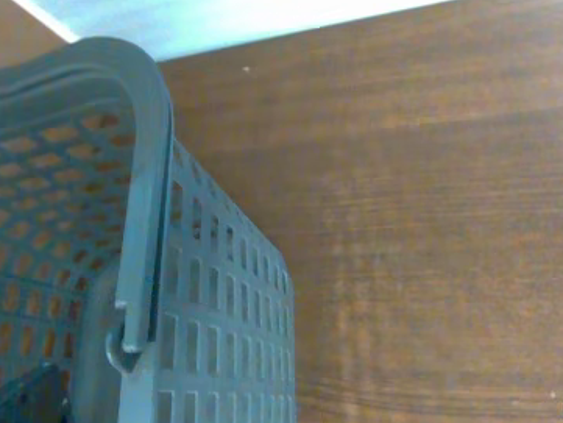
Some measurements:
From this vantage point, how far off is the surface at 367,344? The camera is 45.4 centimeters from the surface at 367,344.
Guess how far the surface at 410,309 is from the lens. Looks like 44.7 centimeters.
how far is the surface at 367,344 from the surface at 336,35 in real life Around 35.6 centimeters, point to point.
